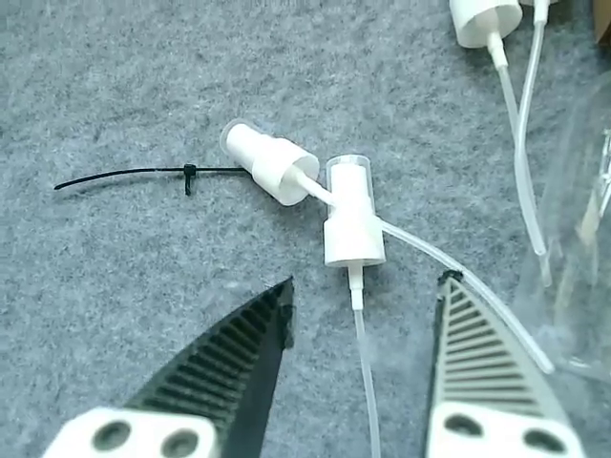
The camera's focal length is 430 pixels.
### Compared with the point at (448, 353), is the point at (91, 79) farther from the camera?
Yes.

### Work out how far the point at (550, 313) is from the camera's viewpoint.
15.4 centimeters.

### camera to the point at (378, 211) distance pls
17.7 centimeters.

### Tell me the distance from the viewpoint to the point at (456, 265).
16.6 centimeters.

